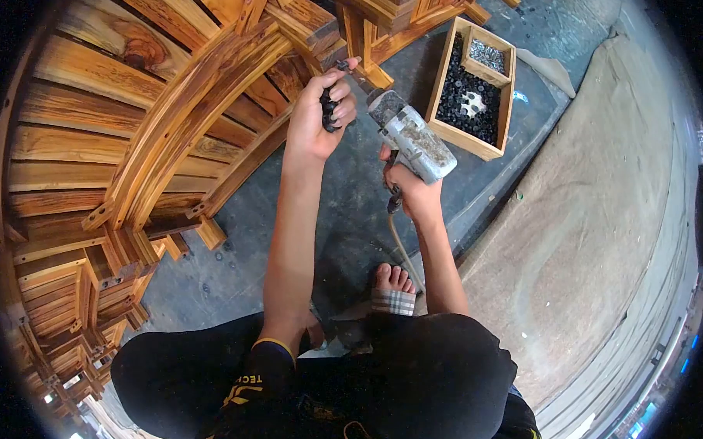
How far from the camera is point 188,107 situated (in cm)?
22.7

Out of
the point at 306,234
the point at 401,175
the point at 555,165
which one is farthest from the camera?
the point at 555,165

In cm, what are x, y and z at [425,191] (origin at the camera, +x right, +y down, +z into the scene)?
(9.2, -3.5, 28.7)

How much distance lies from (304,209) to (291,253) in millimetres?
62

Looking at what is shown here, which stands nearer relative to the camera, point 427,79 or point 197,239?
point 427,79

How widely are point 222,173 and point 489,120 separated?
2.235 ft

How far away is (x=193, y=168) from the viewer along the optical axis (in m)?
0.43

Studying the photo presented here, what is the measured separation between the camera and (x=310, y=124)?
264mm

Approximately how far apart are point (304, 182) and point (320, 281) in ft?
1.16

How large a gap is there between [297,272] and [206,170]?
0.35 m

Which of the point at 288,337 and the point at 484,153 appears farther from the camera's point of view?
the point at 484,153

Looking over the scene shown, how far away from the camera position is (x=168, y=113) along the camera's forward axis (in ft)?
0.72

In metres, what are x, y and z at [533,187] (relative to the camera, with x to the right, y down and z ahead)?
(0.501, -0.085, 0.511)

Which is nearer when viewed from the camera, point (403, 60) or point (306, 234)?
point (306, 234)

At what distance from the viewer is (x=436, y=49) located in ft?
1.71

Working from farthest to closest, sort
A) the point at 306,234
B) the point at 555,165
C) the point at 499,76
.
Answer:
the point at 555,165 > the point at 499,76 > the point at 306,234

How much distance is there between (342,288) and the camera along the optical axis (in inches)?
22.92

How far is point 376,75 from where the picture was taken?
1.579 ft

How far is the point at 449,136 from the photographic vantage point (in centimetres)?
49.6

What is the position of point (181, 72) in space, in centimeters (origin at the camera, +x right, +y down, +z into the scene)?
(-22.0, -19.0, 20.4)

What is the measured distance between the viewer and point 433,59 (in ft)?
1.72

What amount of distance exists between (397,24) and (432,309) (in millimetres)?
675

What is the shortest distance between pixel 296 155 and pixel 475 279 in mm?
545
